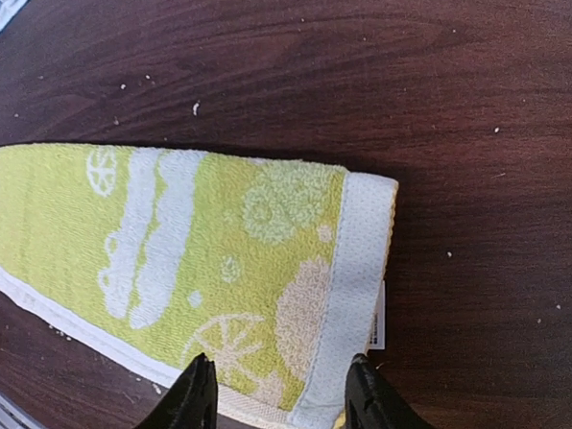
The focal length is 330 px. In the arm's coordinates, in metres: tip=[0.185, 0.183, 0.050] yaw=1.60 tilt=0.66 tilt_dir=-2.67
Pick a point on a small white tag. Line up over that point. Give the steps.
Small white tag: at (377, 342)
Going straight down, the gripper lands at: (304, 345)
Error right in the picture ≈ 0.029 m
Error up in the picture ≈ -0.003 m
Picture right, in the arm's axes = (cos(yaw), sin(yaw)) = (cos(1.60), sin(1.60)) = (-0.029, 1.000)
Picture up, in the arm's axes = (-sin(yaw), cos(yaw)) = (-1.000, -0.029)
Move = error right · picture right + error up · picture up = 0.029 · (-0.029, 1.000) + (-0.003) · (-1.000, -0.029) = (0.002, 0.029) m
Target = tip + move = (0.185, 0.183) + (0.002, 0.029) = (0.187, 0.212) m
Length of the move = √(0.002² + 0.029²) = 0.029 m
Lined up to begin with (within 0.02 m)? 0.029 ≥ 0.02, so no
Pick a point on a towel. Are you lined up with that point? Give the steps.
Towel: at (164, 256)
Going straight down, the gripper lands at: (304, 345)
Error right in the picture ≈ -0.070 m
Error up in the picture ≈ 0.035 m
Picture right, in the arm's axes = (cos(yaw), sin(yaw)) = (cos(1.60), sin(1.60)) = (-0.029, 1.000)
Picture up, in the arm's axes = (-sin(yaw), cos(yaw)) = (-1.000, -0.029)
Move = error right · picture right + error up · picture up = -0.070 · (-0.029, 1.000) + 0.035 · (-1.000, -0.029) = (-0.033, -0.071) m
Target = tip + move = (0.185, 0.183) + (-0.033, -0.071) = (0.152, 0.112) m
Length of the move = √((-0.033)² + (-0.071)²) = 0.078 m
Lined up (within 0.02 m)? 0.078 ≥ 0.02, so no
